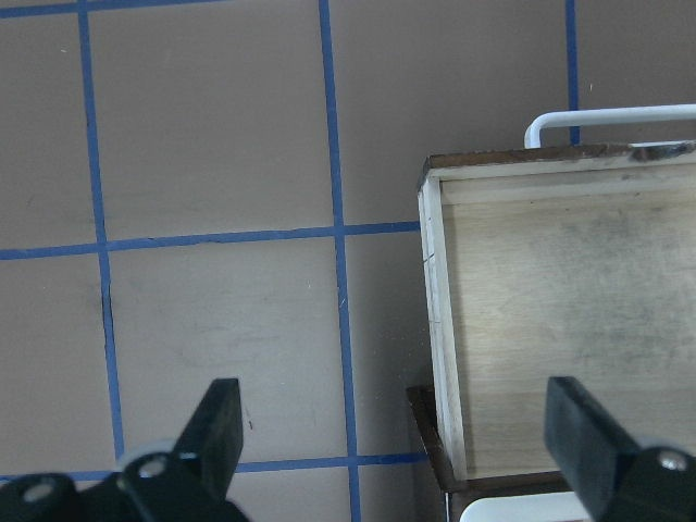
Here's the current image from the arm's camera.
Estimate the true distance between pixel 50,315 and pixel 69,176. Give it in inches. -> 5.6 in
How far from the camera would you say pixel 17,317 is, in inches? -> 20.4 in
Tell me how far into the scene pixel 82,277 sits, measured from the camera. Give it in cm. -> 51.6 cm
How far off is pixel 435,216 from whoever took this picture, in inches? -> 14.4 in
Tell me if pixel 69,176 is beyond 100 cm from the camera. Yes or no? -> no
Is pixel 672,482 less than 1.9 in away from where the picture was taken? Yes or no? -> no
